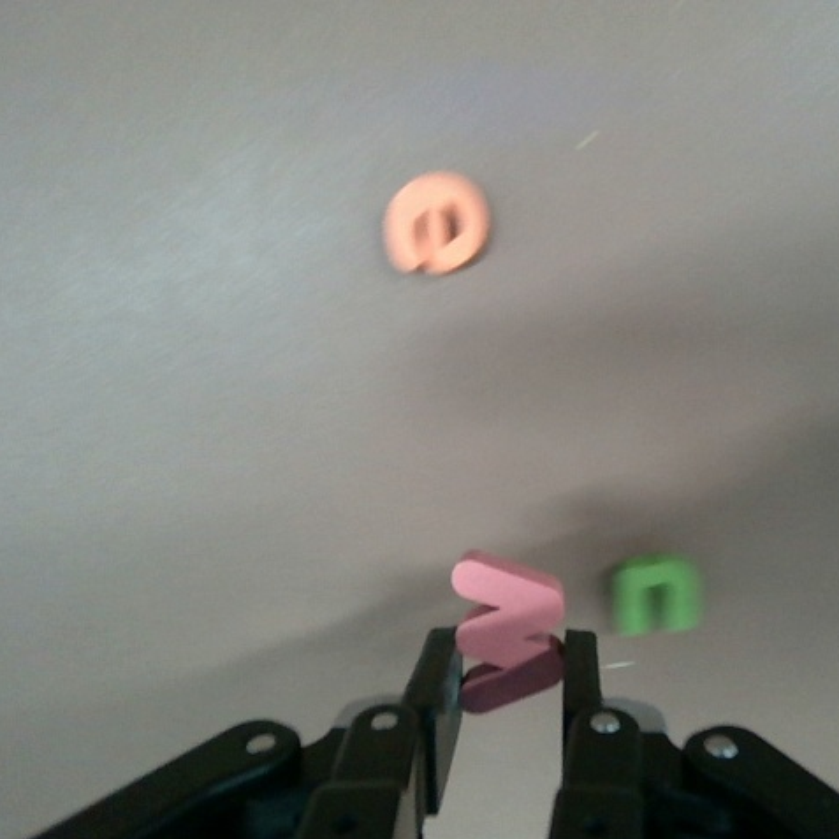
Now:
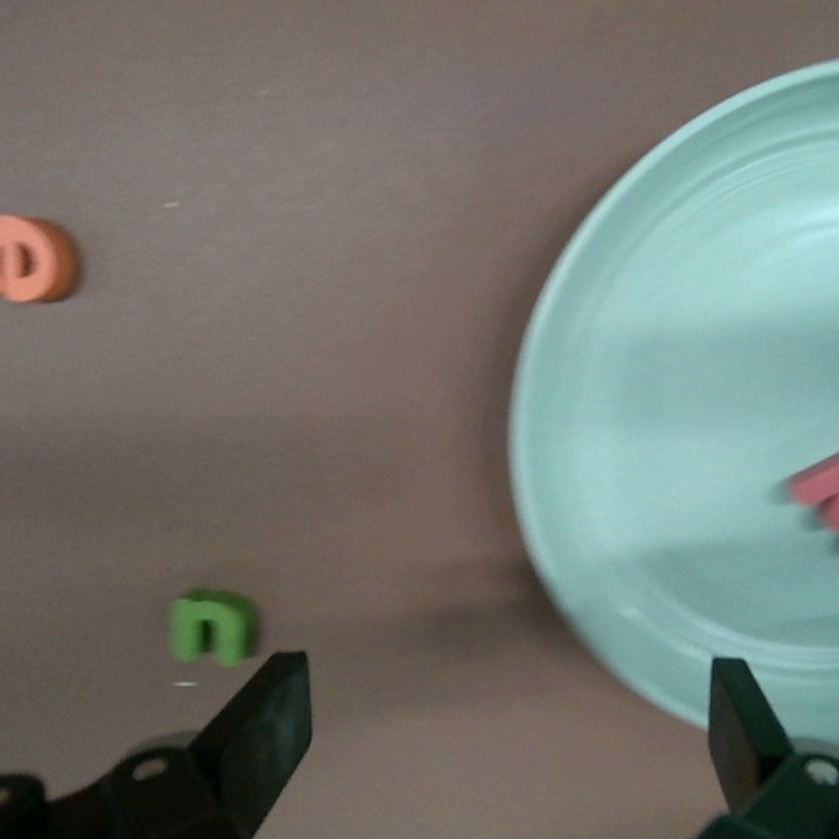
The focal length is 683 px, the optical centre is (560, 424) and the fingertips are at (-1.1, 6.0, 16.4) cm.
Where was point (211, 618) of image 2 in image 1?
[663, 581]
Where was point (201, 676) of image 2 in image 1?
[637, 653]
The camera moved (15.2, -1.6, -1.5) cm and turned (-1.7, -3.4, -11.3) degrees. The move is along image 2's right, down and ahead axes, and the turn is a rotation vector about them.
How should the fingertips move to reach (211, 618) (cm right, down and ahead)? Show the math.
Match in image 1: (663, 581)
Lens distortion: small
Without the rotation = (663, 581) rotated by (1.7, 3.4, 11.3) degrees = (673, 582)
Shift in x = 673 - 211 = 462 px
Pixels from centre = 673 - 560 = 113 px
Depth = (focal length * move right - pixels from centre * move ahead) / shift = (683 * 15.2 - 113 * (-1.5)) / 462 = (10381.6 - (-169.5)) / 462 = 10551.1 / 462 = 22.8 cm
Right of the camera = (x - centre x) * depth / focal length = (211 - 560) * 22.8 / 683 = -11.7 cm
Down from the camera = (y - centre y) * depth / focal length = (618 - 424) * 22.8 / 683 = 6.5 cm
From the fingertips = (right, down, depth) - fingertips = (-11.7, 6.5, 22.8) - (-1.1, 6.0, 16.4) = (-10.6, 0.5, 6.4) cm
Is that point where the fingertips would close? no
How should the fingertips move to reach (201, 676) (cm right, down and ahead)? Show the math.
Match in image 1: (637, 653)
Lens distortion: small
Without the rotation = (637, 653) rotated by (1.7, 3.4, 11.3) degrees = (633, 647)
Shift in x = 633 - 201 = 432 px
Pixels from centre = 633 - 560 = 73 px
Depth = (focal length * move right - pixels from centre * move ahead) / shift = (683 * 15.2 - 73 * (-1.5)) / 432 = (10381.6 - (-109.5)) / 432 = 10491.1 / 432 = 24.3 cm
Right of the camera: about -12.9 cm
Down from the camera: about 9.1 cm
From the fingertips = (right, down, depth) - fingertips = (-12.9, 9.1, 24.3) - (-1.1, 6.0, 16.4) = (-11.8, 3.1, 7.9) cm
Is that point where the fingertips would close? no
